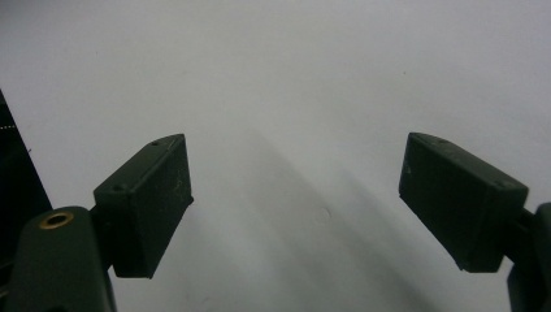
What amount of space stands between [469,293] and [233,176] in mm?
108

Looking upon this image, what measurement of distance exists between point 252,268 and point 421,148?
81 mm

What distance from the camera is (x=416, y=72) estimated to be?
15.2 cm

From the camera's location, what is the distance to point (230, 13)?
0.20m

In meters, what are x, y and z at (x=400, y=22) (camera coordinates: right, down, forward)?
(0.076, -0.080, 0.170)

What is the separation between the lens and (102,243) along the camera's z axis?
0.216 feet

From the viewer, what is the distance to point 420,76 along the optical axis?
15.0 cm

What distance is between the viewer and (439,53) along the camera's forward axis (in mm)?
155

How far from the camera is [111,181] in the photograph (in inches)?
2.74

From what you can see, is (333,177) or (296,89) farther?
(296,89)

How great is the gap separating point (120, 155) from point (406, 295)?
0.15 m

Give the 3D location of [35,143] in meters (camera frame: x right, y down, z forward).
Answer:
(-0.146, -0.007, 0.171)

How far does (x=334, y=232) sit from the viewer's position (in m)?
0.12

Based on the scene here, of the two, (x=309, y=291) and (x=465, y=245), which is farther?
(x=309, y=291)

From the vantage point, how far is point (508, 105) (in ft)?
0.44

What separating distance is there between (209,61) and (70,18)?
0.469 feet

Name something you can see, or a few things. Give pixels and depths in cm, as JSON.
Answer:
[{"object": "white tabletop", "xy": [293, 78], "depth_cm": 16.3}]
